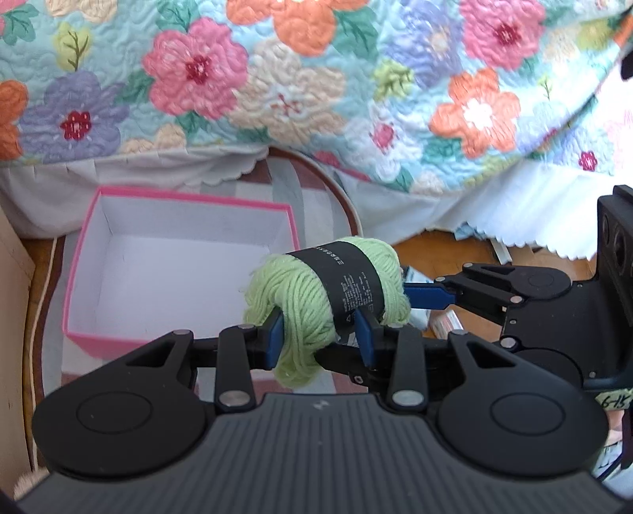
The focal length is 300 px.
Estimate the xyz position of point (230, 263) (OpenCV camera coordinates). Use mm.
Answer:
(-141, 31, 452)

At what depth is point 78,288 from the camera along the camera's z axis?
255mm

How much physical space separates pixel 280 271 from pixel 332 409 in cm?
10.3

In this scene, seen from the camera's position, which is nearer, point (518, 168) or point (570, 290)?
point (570, 290)

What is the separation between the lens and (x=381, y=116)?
1.329 feet

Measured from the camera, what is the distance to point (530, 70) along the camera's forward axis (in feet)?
1.107

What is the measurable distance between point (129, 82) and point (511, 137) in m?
0.588

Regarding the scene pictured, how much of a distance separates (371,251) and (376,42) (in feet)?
0.956

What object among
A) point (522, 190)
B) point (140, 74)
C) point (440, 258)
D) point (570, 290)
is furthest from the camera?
point (440, 258)

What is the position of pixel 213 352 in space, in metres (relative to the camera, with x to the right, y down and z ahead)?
(-0.036, 0.037, 0.091)

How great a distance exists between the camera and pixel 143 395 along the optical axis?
0.053m

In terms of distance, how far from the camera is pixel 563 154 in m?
0.445

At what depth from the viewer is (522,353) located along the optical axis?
0.342 feet

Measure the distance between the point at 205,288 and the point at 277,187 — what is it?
0.761ft

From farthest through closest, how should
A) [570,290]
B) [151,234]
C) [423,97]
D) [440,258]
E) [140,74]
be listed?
1. [440,258]
2. [151,234]
3. [423,97]
4. [140,74]
5. [570,290]

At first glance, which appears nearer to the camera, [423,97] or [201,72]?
[201,72]

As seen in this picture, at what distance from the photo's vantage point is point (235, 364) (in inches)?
2.89

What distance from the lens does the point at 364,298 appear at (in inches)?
6.31

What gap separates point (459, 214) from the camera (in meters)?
0.660

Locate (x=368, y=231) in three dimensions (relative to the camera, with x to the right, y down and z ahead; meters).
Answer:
(0.100, -0.025, 0.589)

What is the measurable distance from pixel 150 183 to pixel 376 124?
0.363 meters

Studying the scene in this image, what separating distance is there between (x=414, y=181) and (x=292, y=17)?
0.322 metres
